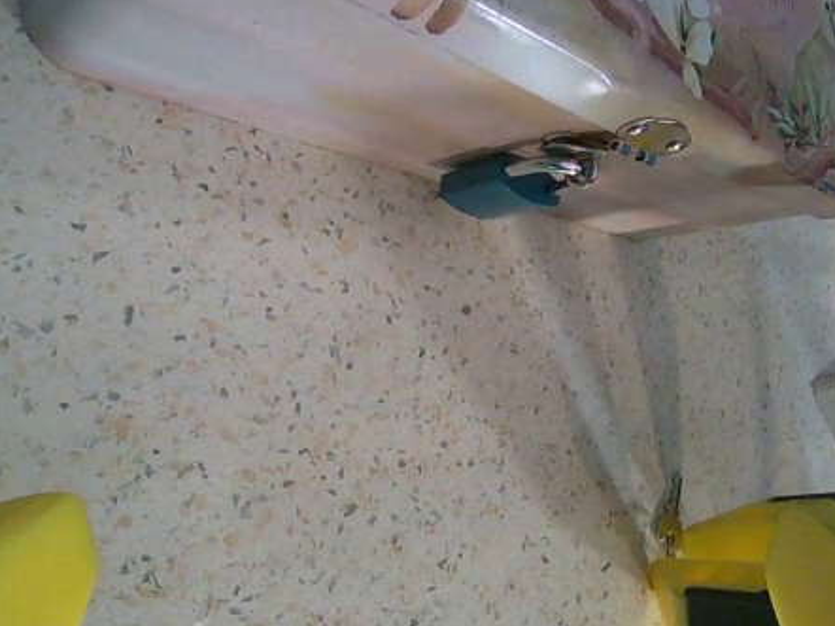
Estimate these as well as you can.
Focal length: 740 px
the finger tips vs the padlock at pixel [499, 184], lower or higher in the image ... Lower.
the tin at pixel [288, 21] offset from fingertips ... 0.03 metres to the left, 0.05 metres up, 0.07 metres forward.
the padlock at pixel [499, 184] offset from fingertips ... 0.02 metres to the right, 0.01 metres up, 0.11 metres forward.
